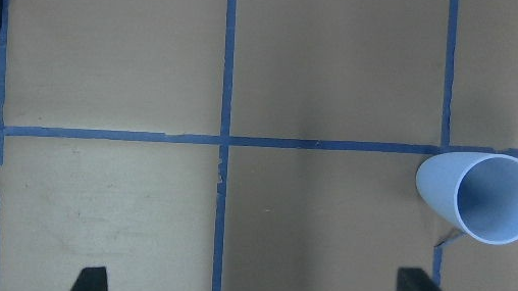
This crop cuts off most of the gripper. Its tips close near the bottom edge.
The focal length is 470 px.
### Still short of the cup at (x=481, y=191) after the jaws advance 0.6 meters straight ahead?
no

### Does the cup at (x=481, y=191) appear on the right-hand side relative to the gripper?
yes

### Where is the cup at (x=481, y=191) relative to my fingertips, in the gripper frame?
0.267 meters to the right / 0.066 meters down / 0.329 meters forward

